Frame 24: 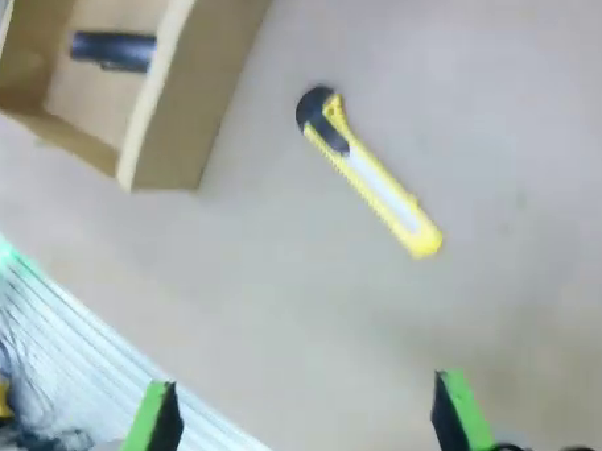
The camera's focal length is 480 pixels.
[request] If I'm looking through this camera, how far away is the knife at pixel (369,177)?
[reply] 33.2 cm
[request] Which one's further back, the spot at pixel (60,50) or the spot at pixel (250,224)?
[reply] the spot at pixel (60,50)
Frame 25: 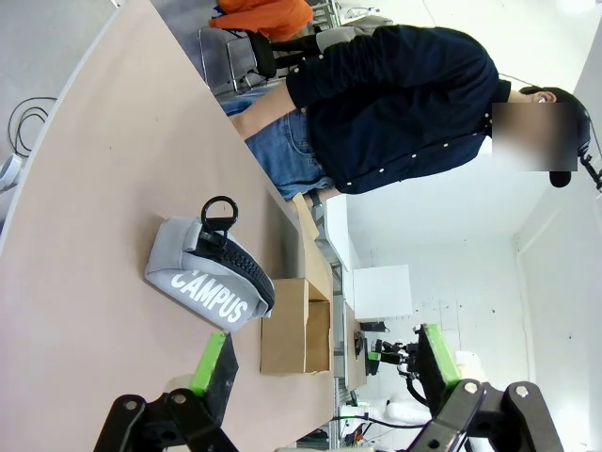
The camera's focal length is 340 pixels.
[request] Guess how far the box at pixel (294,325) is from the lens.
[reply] 61.7 cm
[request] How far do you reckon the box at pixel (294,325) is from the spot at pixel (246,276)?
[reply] 26.7 cm
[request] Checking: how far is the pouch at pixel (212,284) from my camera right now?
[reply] 41.0 cm
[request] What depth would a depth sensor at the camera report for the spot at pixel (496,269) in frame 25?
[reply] 321.9 cm
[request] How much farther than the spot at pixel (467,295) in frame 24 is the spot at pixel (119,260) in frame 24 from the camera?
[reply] 12.9 cm
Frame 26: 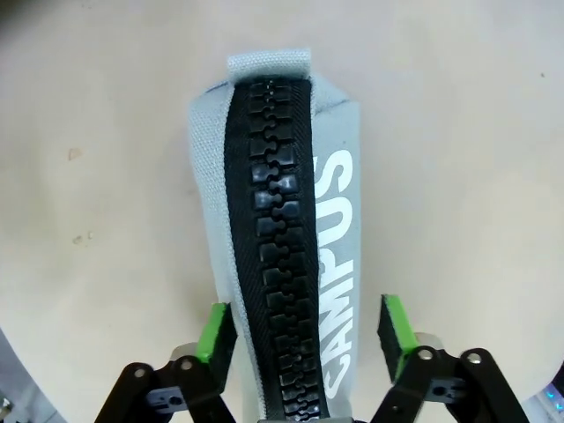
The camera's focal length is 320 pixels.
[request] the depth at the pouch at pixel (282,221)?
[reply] 10.6 cm
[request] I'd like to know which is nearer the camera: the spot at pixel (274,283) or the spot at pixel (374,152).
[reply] the spot at pixel (274,283)
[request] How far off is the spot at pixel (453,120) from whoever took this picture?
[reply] 17.3 cm
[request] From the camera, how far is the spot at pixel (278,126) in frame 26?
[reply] 10.1 cm
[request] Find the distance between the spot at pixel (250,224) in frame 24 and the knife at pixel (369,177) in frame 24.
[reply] 10.6 cm
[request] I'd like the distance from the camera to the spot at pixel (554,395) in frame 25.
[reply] 216.3 cm
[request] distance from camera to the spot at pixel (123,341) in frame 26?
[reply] 21.4 cm
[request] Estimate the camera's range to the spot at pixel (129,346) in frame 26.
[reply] 21.6 cm
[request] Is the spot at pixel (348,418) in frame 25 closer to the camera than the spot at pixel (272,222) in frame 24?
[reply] nope
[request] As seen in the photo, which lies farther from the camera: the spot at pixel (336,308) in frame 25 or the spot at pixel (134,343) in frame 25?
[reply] the spot at pixel (336,308) in frame 25
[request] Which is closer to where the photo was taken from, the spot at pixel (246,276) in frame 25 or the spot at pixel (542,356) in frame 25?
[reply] the spot at pixel (246,276) in frame 25
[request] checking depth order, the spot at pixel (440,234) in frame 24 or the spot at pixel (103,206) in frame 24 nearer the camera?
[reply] the spot at pixel (440,234) in frame 24
